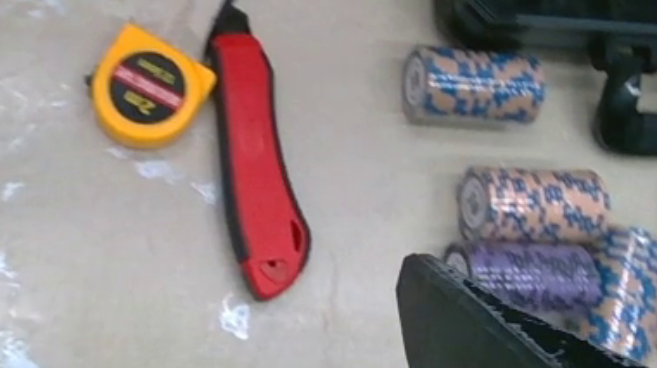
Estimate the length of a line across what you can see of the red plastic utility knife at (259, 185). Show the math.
Real size ≈ 16.1 cm
Edge pixels: (223, 6), (281, 292)
Size in the image = √((281 − 223)² + (292 − 6)²) = 292 px
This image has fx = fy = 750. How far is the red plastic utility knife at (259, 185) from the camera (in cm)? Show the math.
Depth = focal length × real size / size in the image = 750 × 16.1 / 292 = 41.4 cm
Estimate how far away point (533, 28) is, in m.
0.399
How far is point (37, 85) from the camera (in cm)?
39.9
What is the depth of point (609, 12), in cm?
43.3
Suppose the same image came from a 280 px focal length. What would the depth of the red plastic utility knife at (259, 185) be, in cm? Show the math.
Depth = focal length × real size / size in the image = 280 × 16.1 / 292 = 15.4 cm
